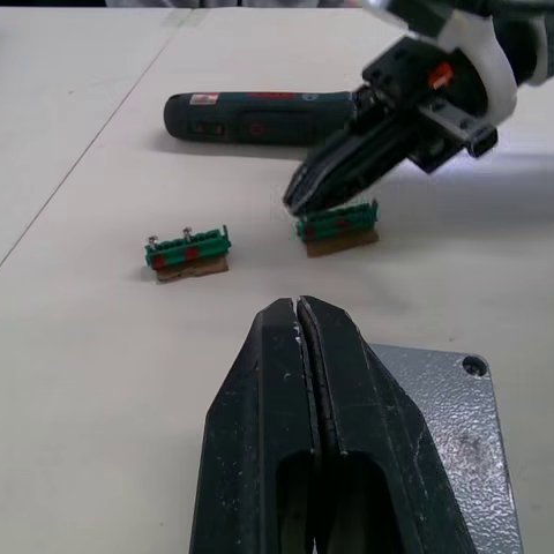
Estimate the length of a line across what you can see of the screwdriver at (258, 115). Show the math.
Actual span ~ 3.6 cm
Endpoints: (258, 92), (258, 144)
Span in the image = 144 - 92 = 52 px
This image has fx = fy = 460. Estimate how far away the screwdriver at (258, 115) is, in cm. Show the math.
Distance from the camera = focal length * actual span / span in the image = 460 * 3.6 / 52 = 31.8 cm
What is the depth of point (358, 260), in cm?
25.1
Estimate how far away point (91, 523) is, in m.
0.167
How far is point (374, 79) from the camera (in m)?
0.220
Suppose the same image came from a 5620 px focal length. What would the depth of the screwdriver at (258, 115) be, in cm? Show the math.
Distance from the camera = focal length * actual span / span in the image = 5620 * 3.6 / 52 = 389.1 cm
